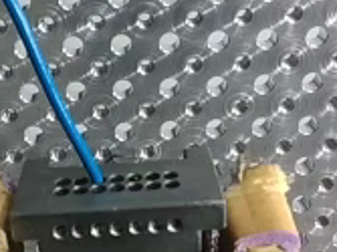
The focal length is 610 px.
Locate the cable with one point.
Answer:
(23,27)

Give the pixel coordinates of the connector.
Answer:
(115, 208)

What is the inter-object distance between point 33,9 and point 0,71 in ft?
0.103

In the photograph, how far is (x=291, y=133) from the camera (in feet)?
0.954

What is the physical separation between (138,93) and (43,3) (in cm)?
5.8

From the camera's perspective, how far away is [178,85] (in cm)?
27.4

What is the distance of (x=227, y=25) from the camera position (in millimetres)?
264

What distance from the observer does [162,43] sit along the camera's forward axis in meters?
0.267

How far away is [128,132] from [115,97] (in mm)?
20

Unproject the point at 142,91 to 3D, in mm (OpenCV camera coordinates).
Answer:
(-12, -15, 272)

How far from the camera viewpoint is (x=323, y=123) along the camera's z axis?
291 millimetres

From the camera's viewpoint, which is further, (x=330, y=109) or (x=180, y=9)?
(x=330, y=109)

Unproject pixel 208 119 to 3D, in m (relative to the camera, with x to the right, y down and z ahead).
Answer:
(0.019, -0.003, 0.283)

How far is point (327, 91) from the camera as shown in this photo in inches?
11.18

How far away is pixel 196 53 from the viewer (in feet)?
0.880

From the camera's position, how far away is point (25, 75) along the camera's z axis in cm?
26.0

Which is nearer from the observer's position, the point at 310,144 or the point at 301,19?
the point at 301,19

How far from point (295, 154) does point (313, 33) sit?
5.9cm
